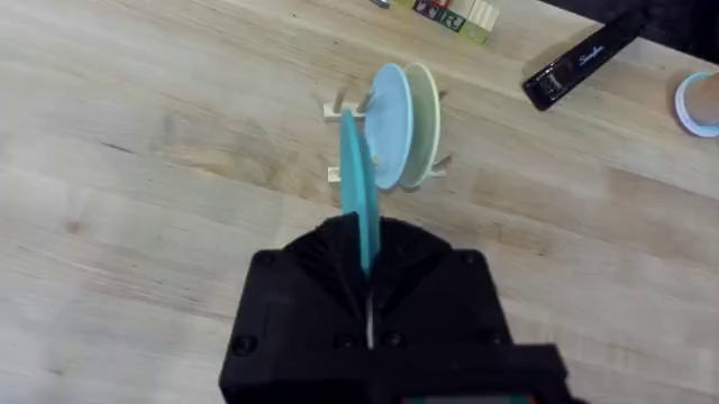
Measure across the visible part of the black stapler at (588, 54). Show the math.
Real size ≈ 3.4 cm
Opposite edges: (580, 43), (598, 68)
Apparent size = √((598 - 580)² + (68 - 43)²) = 31 px
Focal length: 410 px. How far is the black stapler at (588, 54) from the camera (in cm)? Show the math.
Depth = focal length × real size / apparent size = 410 × 3.4 / 31 = 45.0 cm
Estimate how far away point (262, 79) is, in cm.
43.5
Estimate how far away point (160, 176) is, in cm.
40.5
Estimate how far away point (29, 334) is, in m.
0.368
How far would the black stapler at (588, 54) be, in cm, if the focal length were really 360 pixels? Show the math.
Depth = focal length × real size / apparent size = 360 × 3.4 / 31 = 39.5 cm
